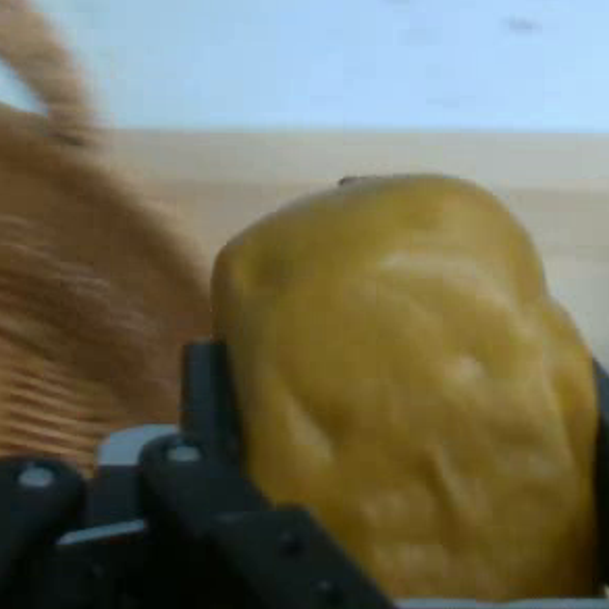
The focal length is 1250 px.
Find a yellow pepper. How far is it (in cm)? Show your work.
Pixel: (404, 377)
Endpoints: (235, 387), (595, 387)
Apparent size = 595 - 235 = 360 px
Physical size: about 4.3 cm
Depth = focal length * physical size / apparent size = 1250 * 4.3 / 360 = 14.9 cm
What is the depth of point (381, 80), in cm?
45.0
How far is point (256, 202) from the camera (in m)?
0.436
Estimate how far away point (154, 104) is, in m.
0.458
